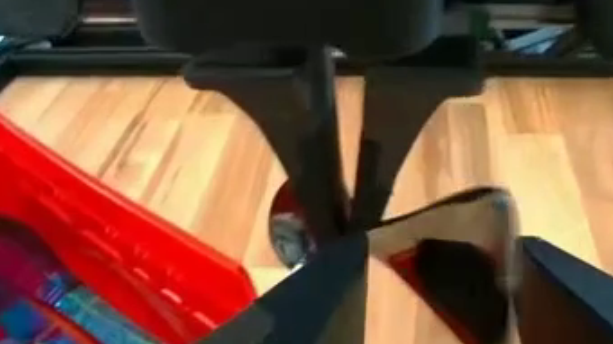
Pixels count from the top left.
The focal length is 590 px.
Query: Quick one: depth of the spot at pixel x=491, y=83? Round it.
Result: Roughly 51 centimeters
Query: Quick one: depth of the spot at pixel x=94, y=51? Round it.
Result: Roughly 59 centimeters
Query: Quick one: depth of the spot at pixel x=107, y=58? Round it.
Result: Roughly 58 centimeters
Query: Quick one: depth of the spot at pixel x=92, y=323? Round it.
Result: Roughly 35 centimeters
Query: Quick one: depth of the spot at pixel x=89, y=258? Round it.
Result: Roughly 37 centimeters
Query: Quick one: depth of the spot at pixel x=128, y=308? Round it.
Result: Roughly 35 centimeters
